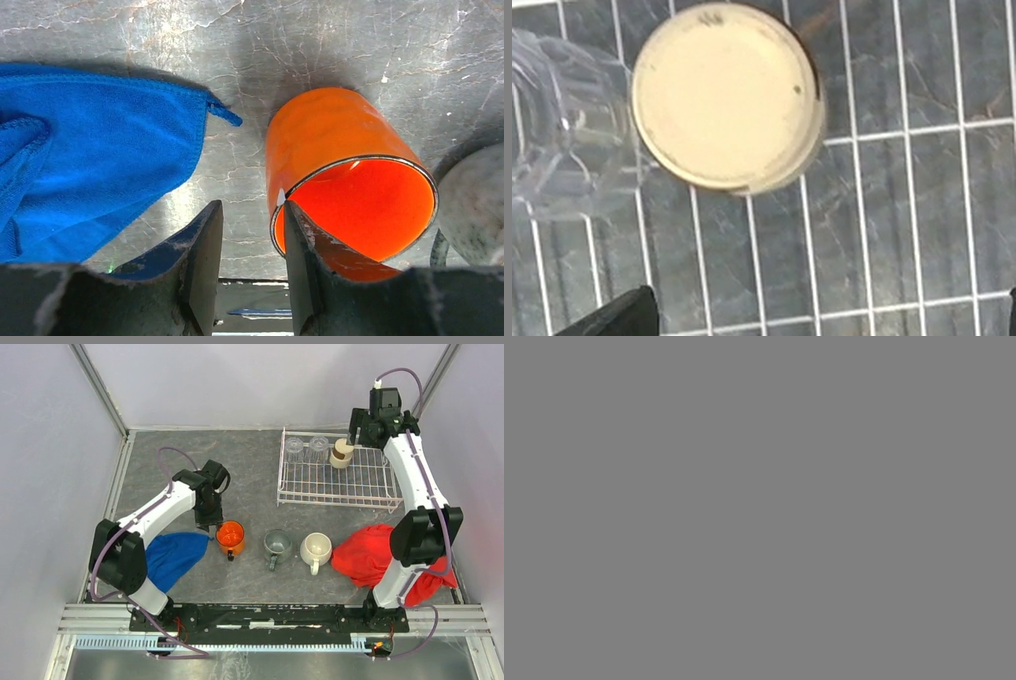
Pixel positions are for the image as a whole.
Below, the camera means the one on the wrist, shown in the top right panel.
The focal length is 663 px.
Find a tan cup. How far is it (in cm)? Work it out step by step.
Pixel: (722, 97)
Opposite edges: (728, 2), (728, 191)
Size in the image = 191 - 2 = 189 px
Actual size ≈ 6.6 cm
Distance = focal length × actual size / size in the image = 663 × 6.6 / 189 = 23.2 cm
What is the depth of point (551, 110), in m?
0.227
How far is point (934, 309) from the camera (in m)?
0.375
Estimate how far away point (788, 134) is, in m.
0.233
